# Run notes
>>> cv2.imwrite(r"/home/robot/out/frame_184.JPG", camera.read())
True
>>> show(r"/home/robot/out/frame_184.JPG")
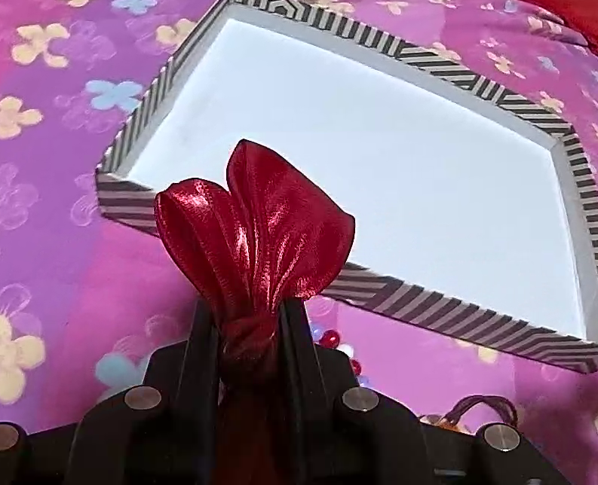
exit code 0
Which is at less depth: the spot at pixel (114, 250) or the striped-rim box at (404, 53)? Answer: Going with the spot at pixel (114, 250).
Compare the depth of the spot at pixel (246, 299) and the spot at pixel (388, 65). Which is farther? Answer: The more distant is the spot at pixel (388, 65).
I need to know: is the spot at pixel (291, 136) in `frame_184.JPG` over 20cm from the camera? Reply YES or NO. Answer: YES
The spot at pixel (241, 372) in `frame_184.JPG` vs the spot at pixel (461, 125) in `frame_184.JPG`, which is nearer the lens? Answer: The spot at pixel (241, 372) in `frame_184.JPG` is closest.
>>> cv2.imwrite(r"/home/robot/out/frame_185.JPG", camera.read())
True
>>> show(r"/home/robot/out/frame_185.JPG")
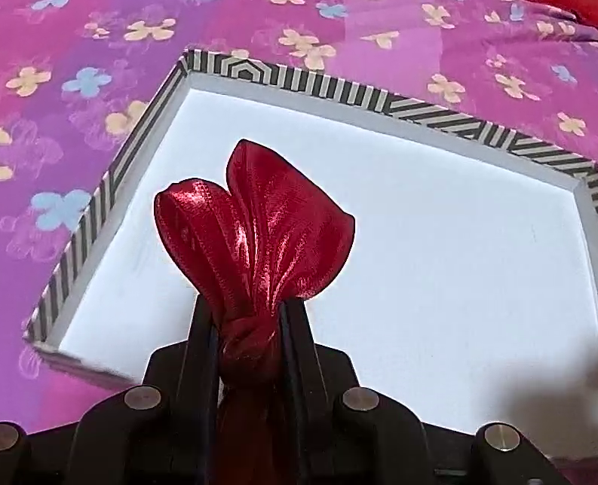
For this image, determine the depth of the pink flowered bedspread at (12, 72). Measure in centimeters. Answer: The camera is 31.3cm from the pink flowered bedspread at (12, 72).
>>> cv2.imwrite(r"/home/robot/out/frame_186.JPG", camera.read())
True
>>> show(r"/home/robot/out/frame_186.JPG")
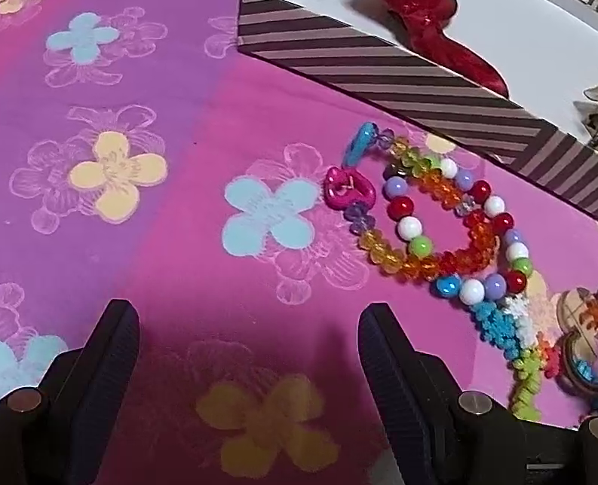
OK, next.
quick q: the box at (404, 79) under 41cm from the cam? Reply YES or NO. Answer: YES
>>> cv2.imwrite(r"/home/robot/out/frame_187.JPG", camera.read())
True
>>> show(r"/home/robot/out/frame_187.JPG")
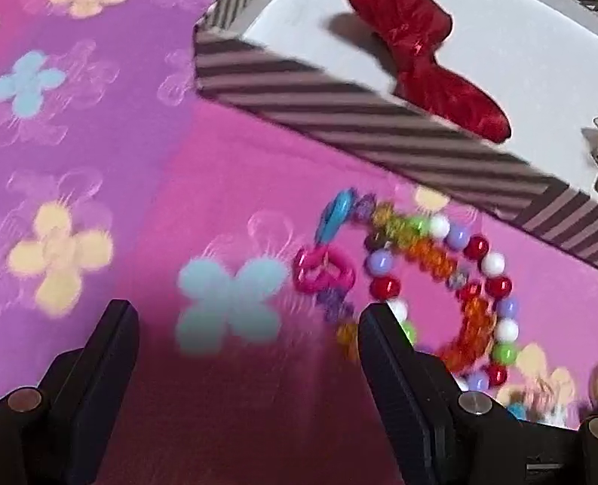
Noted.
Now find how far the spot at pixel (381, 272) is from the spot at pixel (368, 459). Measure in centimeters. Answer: I'd say 6.3cm.
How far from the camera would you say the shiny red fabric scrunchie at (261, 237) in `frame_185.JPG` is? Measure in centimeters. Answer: Depth: 11.7cm.
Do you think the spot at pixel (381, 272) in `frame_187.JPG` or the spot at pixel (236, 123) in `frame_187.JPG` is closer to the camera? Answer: The spot at pixel (381, 272) in `frame_187.JPG`, it seems.
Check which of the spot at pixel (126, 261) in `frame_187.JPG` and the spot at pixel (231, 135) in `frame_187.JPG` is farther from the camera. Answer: the spot at pixel (231, 135) in `frame_187.JPG`
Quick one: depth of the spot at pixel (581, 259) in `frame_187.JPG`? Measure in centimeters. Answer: The depth is 18.8cm.
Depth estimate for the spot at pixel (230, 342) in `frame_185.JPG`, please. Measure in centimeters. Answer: Maybe 10.6cm.
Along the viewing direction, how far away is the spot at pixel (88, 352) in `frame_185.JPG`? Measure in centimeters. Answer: Maybe 20.5cm.
